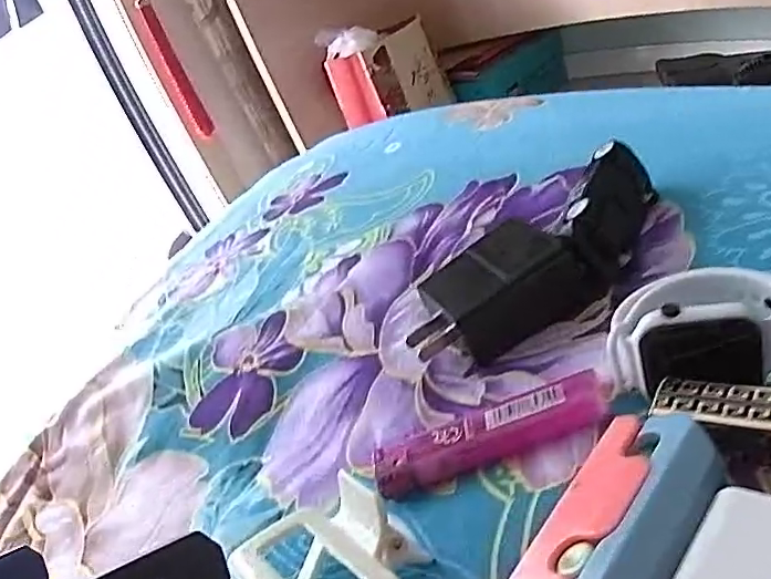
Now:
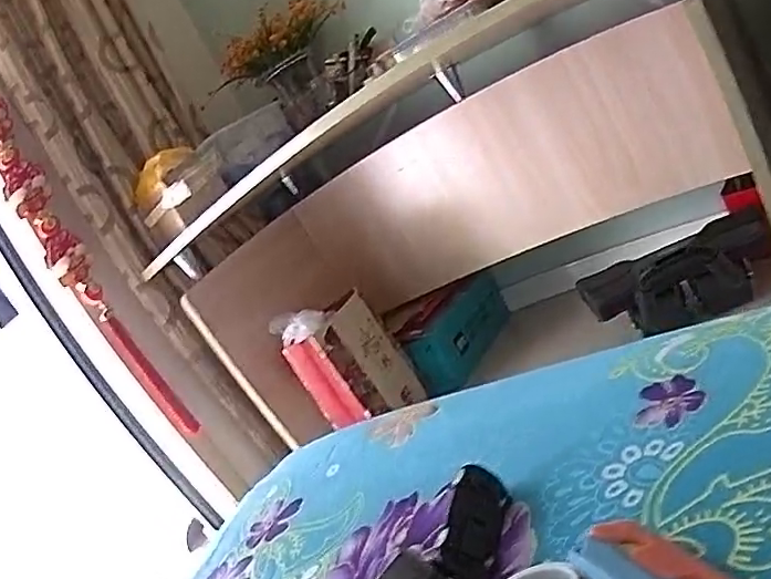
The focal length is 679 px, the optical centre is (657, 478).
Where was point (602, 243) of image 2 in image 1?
[689, 34]
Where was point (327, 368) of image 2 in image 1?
[369, 88]
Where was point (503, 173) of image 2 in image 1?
out of view
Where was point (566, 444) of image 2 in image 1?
[737, 156]
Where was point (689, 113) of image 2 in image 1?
out of view
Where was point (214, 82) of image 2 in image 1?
out of view
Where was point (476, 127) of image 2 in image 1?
out of view
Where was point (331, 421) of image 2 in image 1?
hidden
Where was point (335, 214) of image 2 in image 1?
out of view
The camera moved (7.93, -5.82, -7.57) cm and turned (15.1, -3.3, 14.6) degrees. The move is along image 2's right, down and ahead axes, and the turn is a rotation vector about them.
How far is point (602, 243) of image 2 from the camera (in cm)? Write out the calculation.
In image 1: (689, 34)
Lens distortion: too large to triangulate
Depth by eye ≈ 167.9 cm
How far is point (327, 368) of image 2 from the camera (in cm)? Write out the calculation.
In image 1: (369, 88)
Lens distortion: too large to triangulate
Depth by eye ≈ 135.1 cm
